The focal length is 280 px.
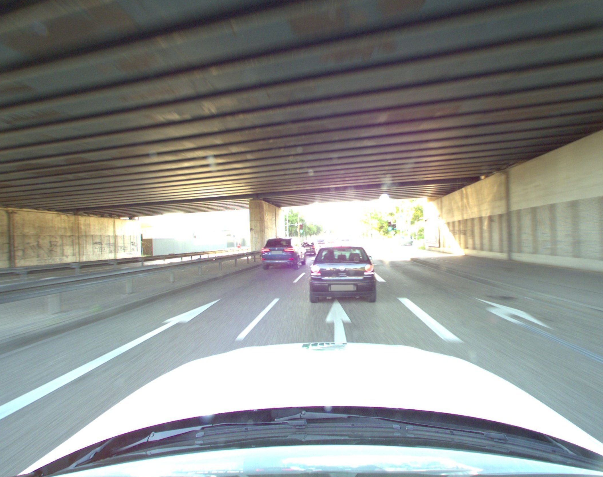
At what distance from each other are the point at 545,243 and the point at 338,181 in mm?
11113

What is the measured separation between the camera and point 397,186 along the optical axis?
20.2 metres

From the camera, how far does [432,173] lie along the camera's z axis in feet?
53.2

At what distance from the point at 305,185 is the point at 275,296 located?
12.0 m

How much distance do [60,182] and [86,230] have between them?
51.8ft

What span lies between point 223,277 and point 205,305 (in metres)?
5.17

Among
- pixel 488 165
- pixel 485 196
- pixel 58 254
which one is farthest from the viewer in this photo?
pixel 58 254

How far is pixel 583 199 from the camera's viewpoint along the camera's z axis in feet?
28.7

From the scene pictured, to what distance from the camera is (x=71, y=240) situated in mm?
28351

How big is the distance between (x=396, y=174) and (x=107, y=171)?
15.0 meters

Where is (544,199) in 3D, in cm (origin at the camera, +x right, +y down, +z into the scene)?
(993, -157, 1054)

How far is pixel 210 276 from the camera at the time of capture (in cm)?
1155

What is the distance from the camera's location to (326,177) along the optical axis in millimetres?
16375

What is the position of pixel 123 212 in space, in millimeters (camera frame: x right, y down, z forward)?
(-19424, -2811, 31936)

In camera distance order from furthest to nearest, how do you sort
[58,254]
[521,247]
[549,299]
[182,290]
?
[58,254] > [521,247] > [182,290] > [549,299]

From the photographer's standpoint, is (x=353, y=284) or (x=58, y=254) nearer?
(x=353, y=284)

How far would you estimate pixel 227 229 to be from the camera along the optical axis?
8054 centimetres

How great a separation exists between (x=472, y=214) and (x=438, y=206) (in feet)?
21.4

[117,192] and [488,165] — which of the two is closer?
[488,165]

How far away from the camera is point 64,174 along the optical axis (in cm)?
1504

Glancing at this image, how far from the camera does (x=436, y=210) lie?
23831 mm

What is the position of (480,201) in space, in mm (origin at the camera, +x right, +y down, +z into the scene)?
(10807, -2190, 15860)

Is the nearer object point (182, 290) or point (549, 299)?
point (549, 299)
